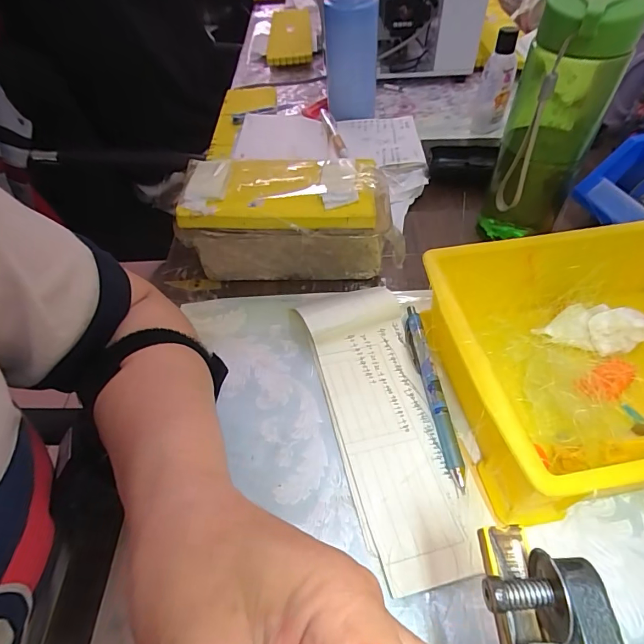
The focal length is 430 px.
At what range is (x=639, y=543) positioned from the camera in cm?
24.9

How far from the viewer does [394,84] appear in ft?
2.303

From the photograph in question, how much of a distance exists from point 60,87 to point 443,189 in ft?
2.370

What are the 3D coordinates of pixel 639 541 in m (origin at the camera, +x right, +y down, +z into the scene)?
(0.186, 0.129, 0.250)

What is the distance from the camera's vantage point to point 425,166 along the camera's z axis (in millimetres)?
504

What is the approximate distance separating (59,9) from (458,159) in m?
0.721

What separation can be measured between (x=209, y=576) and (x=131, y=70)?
2.925ft

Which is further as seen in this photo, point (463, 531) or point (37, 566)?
point (463, 531)

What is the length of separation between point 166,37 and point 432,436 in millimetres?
865

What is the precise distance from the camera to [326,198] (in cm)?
33.0

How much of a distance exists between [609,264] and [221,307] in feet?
1.037

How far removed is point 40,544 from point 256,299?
23.1 cm

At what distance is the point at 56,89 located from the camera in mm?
764

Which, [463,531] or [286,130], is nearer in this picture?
[463,531]

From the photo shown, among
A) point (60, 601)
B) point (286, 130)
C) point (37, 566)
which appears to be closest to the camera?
point (37, 566)

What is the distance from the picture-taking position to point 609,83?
308mm

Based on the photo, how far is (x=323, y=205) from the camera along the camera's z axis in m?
0.329

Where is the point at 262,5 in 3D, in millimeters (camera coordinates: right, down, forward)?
(-151, -810, 1092)

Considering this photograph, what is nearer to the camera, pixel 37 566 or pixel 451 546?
pixel 37 566

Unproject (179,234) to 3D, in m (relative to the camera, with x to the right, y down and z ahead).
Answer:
(-0.117, -0.072, 0.352)

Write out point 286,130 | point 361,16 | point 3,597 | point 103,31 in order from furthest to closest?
1. point 103,31
2. point 286,130
3. point 361,16
4. point 3,597

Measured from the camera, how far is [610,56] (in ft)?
0.943

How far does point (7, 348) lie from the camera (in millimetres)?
201
